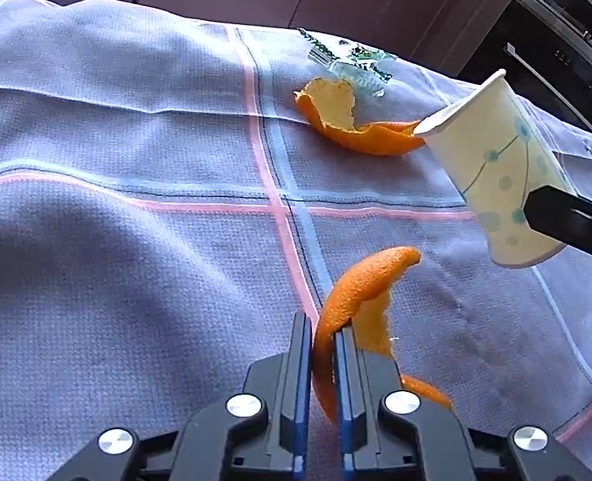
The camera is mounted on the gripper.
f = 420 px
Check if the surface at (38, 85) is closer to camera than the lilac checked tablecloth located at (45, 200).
no
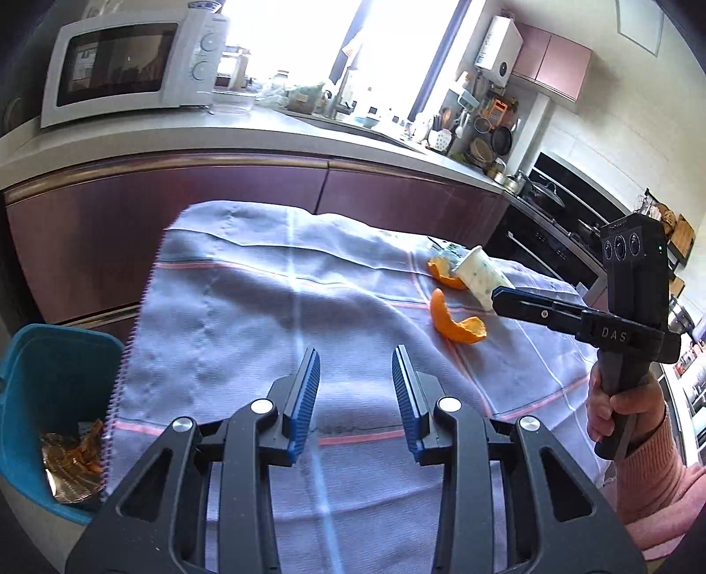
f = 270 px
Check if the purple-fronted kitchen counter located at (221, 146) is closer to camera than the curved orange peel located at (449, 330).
no
